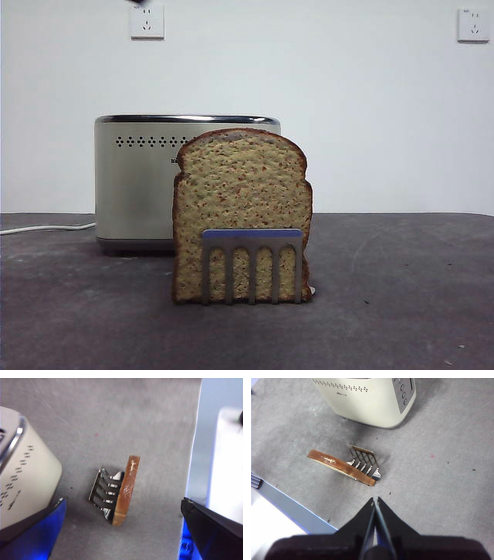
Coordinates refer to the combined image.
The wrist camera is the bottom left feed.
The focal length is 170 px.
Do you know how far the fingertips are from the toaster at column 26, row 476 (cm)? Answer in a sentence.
Right now, the toaster at column 26, row 476 is 22.0 cm from the gripper tips.
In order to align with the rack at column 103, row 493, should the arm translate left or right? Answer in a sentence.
Relative to my fingers, the rack at column 103, row 493 is on my left.
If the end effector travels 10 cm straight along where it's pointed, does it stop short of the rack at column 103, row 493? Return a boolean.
true
